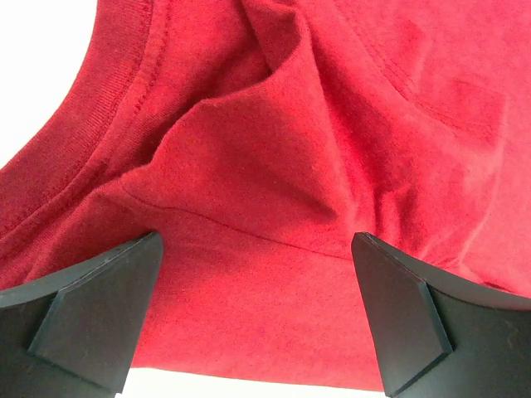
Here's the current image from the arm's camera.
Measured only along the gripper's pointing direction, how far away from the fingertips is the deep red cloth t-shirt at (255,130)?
Around 1.9 centimeters.
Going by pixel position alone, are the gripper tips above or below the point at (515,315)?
Above.
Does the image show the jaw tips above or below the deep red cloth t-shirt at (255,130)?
Below.
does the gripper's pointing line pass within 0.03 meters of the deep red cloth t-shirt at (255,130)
No.
